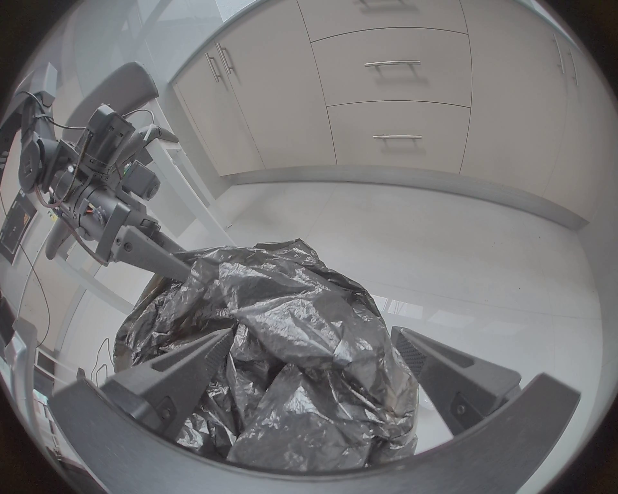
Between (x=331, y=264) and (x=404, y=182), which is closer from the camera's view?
(x=331, y=264)

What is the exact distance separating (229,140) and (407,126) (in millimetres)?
792

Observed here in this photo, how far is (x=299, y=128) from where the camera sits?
1.813ft

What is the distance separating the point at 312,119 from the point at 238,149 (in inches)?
17.65

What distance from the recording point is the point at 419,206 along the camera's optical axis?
1.693 ft

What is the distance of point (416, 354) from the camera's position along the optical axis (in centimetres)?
6.5

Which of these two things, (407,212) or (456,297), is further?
(407,212)

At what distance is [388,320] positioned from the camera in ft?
1.06

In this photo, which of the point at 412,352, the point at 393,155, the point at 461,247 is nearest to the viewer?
the point at 412,352

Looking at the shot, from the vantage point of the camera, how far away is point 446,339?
0.832 feet

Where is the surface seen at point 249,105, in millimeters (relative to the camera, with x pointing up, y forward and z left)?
(584, 534, 247)

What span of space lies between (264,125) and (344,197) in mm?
458

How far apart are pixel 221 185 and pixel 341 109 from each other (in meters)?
0.89

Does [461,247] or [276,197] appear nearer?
[461,247]

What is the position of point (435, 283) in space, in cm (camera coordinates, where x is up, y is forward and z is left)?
(-8.7, 33.8, -30.4)

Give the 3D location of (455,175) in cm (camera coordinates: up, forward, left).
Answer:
(26.2, 45.5, -53.6)

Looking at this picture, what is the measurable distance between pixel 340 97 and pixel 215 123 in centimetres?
64.0

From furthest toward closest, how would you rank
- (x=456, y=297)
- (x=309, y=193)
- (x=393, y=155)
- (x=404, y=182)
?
(x=309, y=193) → (x=404, y=182) → (x=393, y=155) → (x=456, y=297)

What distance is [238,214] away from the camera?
0.78 m

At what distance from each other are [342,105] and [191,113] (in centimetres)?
82.8

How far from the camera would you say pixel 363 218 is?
0.54 metres

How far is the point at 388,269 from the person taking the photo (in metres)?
0.40

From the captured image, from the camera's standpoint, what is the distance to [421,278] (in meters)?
0.36
